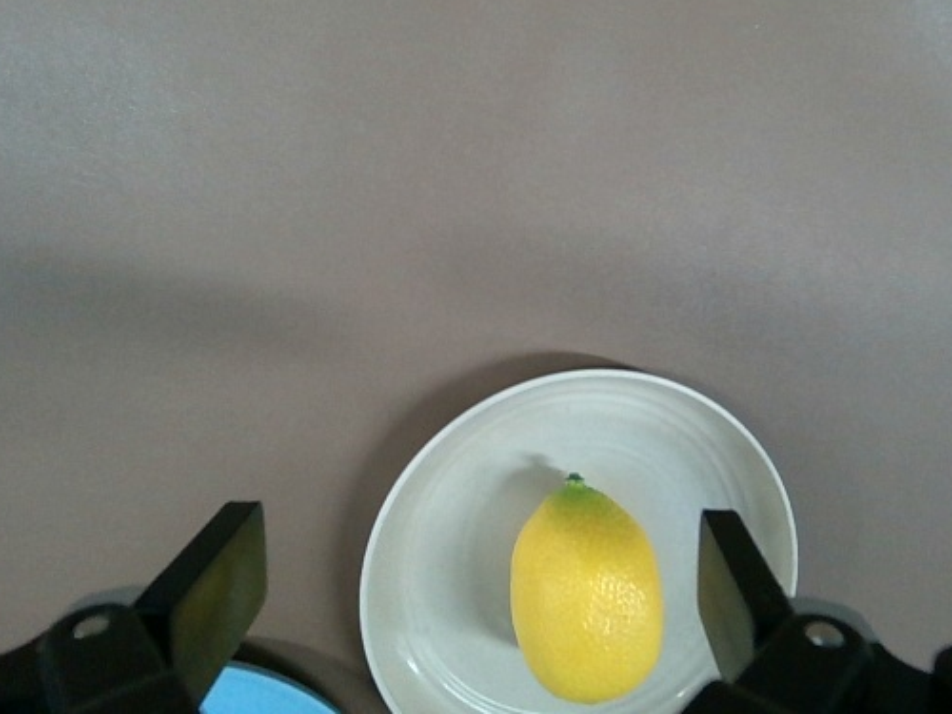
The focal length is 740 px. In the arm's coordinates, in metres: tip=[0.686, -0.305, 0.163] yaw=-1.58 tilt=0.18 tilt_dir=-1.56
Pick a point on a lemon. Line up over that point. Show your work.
Lemon: at (585, 593)
Spot straight below the gripper: (441, 375)
Error right in the picture ≈ 0.049 m
Error up in the picture ≈ -0.072 m
Picture right, in the arm's axes = (cos(yaw), sin(yaw)) = (cos(-1.58), sin(-1.58)) = (-0.009, -1.000)
Picture up, in the arm's axes = (-sin(yaw), cos(yaw)) = (1.000, -0.009)
Move = error right * picture right + error up * picture up = 0.049 * (-0.009, -1.000) + (-0.072) * (1.000, -0.009) = (-0.072, -0.048) m
Target = tip + move = (0.686, -0.305) + (-0.072, -0.048) = (0.614, -0.353) m
Distance to move = sqrt((-0.072)^2 + (-0.048)^2) = 0.087 m
Lined up to begin with (within 0.02 m)? 0.087 >= 0.02, so no
